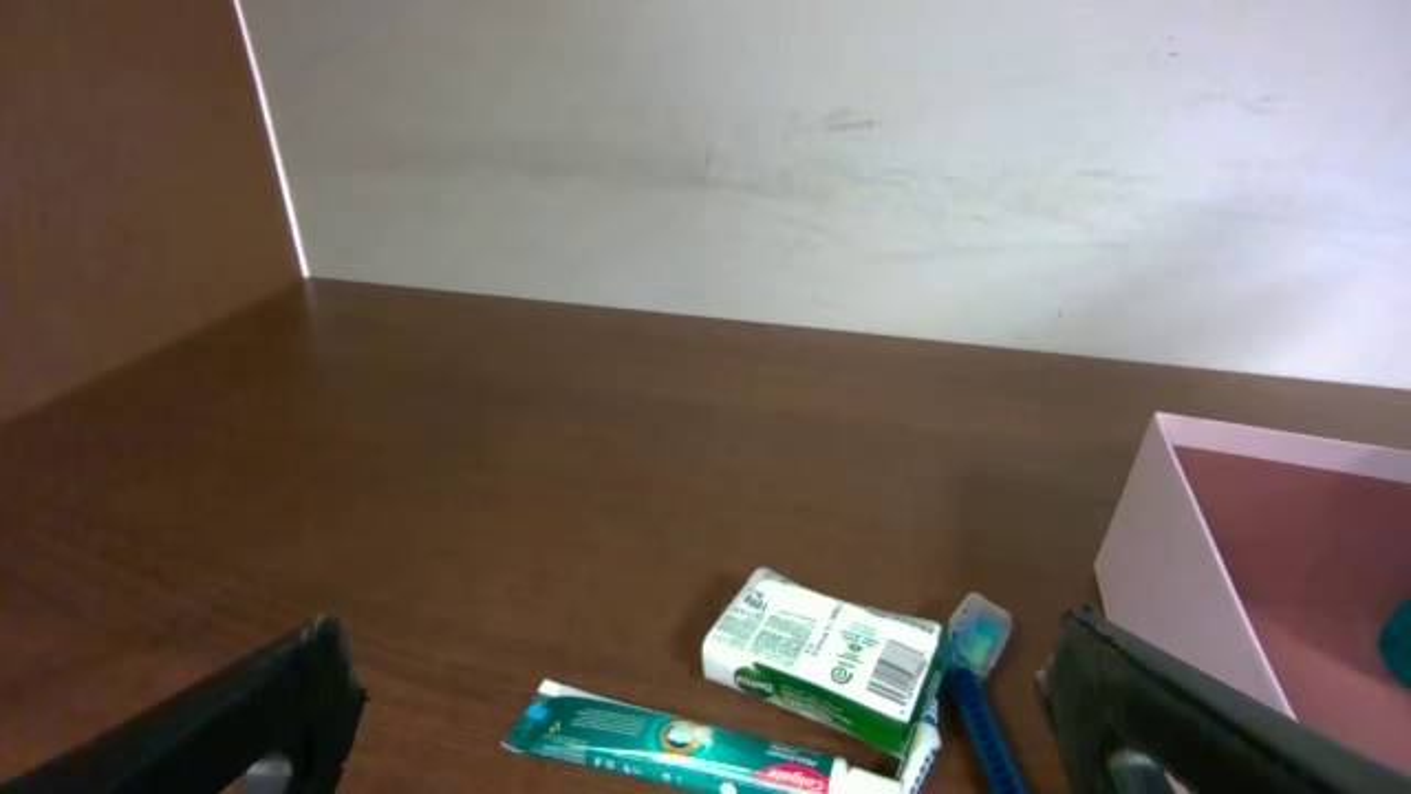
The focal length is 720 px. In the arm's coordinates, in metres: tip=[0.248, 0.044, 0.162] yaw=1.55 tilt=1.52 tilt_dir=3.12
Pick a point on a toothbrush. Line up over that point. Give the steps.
Toothbrush: at (982, 625)
Spot straight below the gripper: below the image
Error right in the image ~ 0.125 m
Error up in the image ~ 0.160 m
Image right, in the arm's axes = (cos(yaw), sin(yaw)) = (cos(1.55), sin(1.55)) = (0.021, 1.000)
Image up, in the arm's axes = (-sin(yaw), cos(yaw)) = (-1.000, 0.021)
Move = error right * image right + error up * image up = 0.125 * (0.021, 1.000) + 0.160 * (-1.000, 0.021) = (-0.157, 0.128) m
New position = tip + move = (0.248, 0.044) + (-0.157, 0.128) = (0.091, 0.172) m
Distance to move = sqrt((-0.157)**2 + 0.128**2) = 0.203 m
Lined up before moving (within 0.02 m)? 0.203 >= 0.02, so no
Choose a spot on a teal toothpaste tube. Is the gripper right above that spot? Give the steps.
Teal toothpaste tube: at (580, 728)
Spot straight below the gripper: below the image
Error right in the image ~ -0.043 m
Error up in the image ~ 0.108 m
Image right, in the arm's axes = (cos(yaw), sin(yaw)) = (cos(1.55), sin(1.55)) = (0.021, 1.000)
Image up, in the arm's axes = (-sin(yaw), cos(yaw)) = (-1.000, 0.021)
Move = error right * image right + error up * image up = -0.043 * (0.021, 1.000) + 0.108 * (-1.000, 0.021) = (-0.109, -0.041) m
New position = tip + move = (0.248, 0.044) + (-0.109, -0.041) = (0.139, 0.003) m
Distance to move = sqrt((-0.109)**2 + (-0.041)**2) = 0.116 m
Lined up (within 0.02 m)? 0.116 >= 0.02, so no
